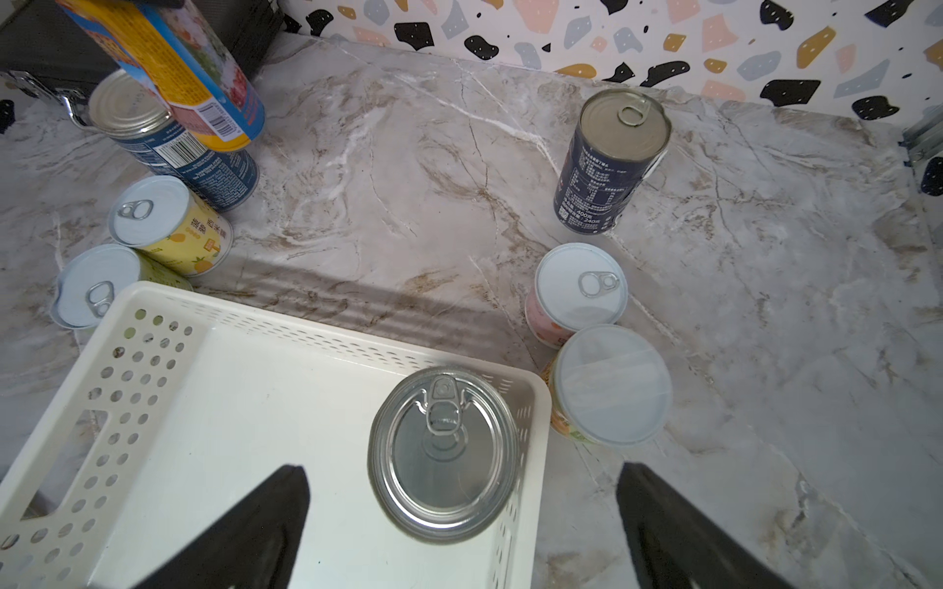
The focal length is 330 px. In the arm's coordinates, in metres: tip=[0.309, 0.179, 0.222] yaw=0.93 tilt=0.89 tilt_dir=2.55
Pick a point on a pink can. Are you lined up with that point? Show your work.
Pink can: at (577, 297)
Where the gripper would land, going straight down: (477, 468)
Error right in the image ≈ 0.081 m
Error up in the image ≈ 0.116 m
Image right, in the arm's axes = (cos(yaw), sin(yaw)) = (cos(0.93), sin(0.93)) = (0.598, 0.802)
Image up, in the arm's axes = (-sin(yaw), cos(yaw)) = (-0.802, 0.598)
Move = error right · image right + error up · image up = 0.081 · (0.598, 0.802) + 0.116 · (-0.802, 0.598) = (-0.045, 0.134) m
New position = tip + move = (0.309, 0.179) + (-0.045, 0.134) = (0.264, 0.313) m
Distance to move = √((-0.045)² + 0.134²) = 0.141 m
Lined up (within 0.02 m)? 0.141 ≥ 0.02, so no
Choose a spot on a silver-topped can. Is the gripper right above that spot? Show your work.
Silver-topped can: at (443, 459)
Where the gripper would land, going straight down: (477, 468)
Error right in the image ≈ -0.019 m
Error up in the image ≈ 0.004 m
Image right, in the arm's axes = (cos(yaw), sin(yaw)) = (cos(0.93), sin(0.93)) = (0.598, 0.802)
Image up, in the arm's axes = (-sin(yaw), cos(yaw)) = (-0.802, 0.598)
Move = error right · image right + error up · image up = -0.019 · (0.598, 0.802) + 0.004 · (-0.802, 0.598) = (-0.015, -0.013) m
New position = tip + move = (0.309, 0.179) + (-0.015, -0.013) = (0.294, 0.166) m
Distance to move = √((-0.015)² + (-0.013)²) = 0.01985 m
Lined up (within 0.02 m)? 0.01985 < 0.02, so yes
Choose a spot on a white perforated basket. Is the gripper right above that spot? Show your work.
White perforated basket: at (231, 389)
Where the gripper would land, going straight down: (477, 468)
Error right in the image ≈ -0.232 m
Error up in the image ≈ 0.055 m
Image right, in the arm's axes = (cos(yaw), sin(yaw)) = (cos(0.93), sin(0.93)) = (0.598, 0.802)
Image up, in the arm's axes = (-sin(yaw), cos(yaw)) = (-0.802, 0.598)
Move = error right · image right + error up · image up = -0.232 · (0.598, 0.802) + 0.055 · (-0.802, 0.598) = (-0.183, -0.153) m
New position = tip + move = (0.309, 0.179) + (-0.183, -0.153) = (0.126, 0.026) m
Distance to move = √((-0.183)² + (-0.153)²) = 0.239 m
Lined up (within 0.02 m)? 0.239 ≥ 0.02, so no
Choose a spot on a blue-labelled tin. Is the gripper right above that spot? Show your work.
Blue-labelled tin: at (624, 125)
Where the gripper would land, going straight down: (477, 468)
Error right in the image ≈ 0.122 m
Error up in the image ≈ 0.238 m
Image right, in the arm's axes = (cos(yaw), sin(yaw)) = (cos(0.93), sin(0.93)) = (0.598, 0.802)
Image up, in the arm's axes = (-sin(yaw), cos(yaw)) = (-0.802, 0.598)
Move = error right · image right + error up · image up = 0.122 · (0.598, 0.802) + 0.238 · (-0.802, 0.598) = (-0.118, 0.240) m
New position = tip + move = (0.309, 0.179) + (-0.118, 0.240) = (0.191, 0.419) m
Distance to move = √((-0.118)² + 0.240²) = 0.267 m
Lined up (within 0.02 m)? 0.267 ≥ 0.02, so no
